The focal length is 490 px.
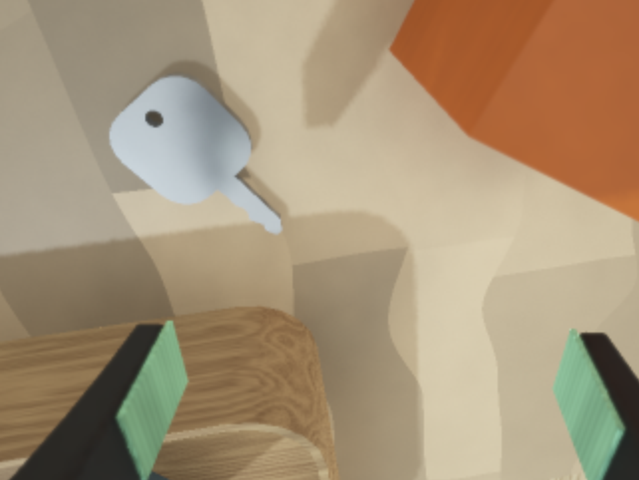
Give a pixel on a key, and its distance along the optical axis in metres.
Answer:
[190, 146], 0.120 metres

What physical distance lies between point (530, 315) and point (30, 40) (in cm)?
15.7

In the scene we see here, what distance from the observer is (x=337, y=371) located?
16.8 cm

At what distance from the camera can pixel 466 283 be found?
0.15 meters

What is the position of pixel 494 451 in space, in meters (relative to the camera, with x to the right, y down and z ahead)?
(0.073, 0.087, 0.199)

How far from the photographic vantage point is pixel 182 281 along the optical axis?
0.475 feet

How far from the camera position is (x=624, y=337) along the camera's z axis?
0.556 ft

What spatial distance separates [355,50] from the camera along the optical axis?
11.3cm

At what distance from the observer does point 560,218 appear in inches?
5.55

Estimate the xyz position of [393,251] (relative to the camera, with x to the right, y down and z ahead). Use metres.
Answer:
(0.022, 0.004, 0.144)

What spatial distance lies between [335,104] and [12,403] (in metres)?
0.11

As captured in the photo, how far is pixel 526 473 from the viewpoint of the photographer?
20.9 cm

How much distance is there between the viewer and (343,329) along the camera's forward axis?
158mm

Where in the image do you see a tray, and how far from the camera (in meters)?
(40,383), 0.135 meters

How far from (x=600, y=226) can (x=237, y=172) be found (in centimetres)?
10.9
